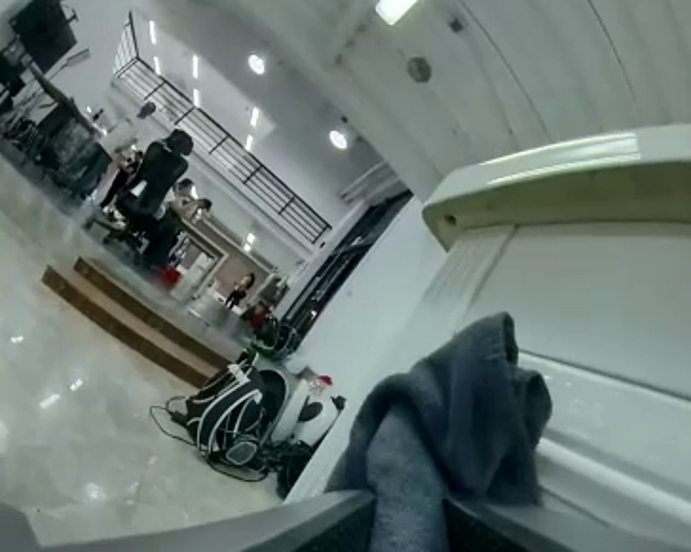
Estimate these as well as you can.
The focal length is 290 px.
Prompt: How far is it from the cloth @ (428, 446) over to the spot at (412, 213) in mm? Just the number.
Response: 3848

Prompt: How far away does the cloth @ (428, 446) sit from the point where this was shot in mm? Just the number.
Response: 86

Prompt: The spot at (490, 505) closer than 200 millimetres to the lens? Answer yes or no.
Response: yes

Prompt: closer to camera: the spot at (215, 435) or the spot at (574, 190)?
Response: spot at (574, 190)

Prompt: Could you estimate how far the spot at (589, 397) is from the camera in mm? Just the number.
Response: 70

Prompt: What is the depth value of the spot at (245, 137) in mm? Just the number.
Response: 5579

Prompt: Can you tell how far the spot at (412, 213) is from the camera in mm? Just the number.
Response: 3736

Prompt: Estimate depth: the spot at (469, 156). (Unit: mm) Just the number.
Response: 2513

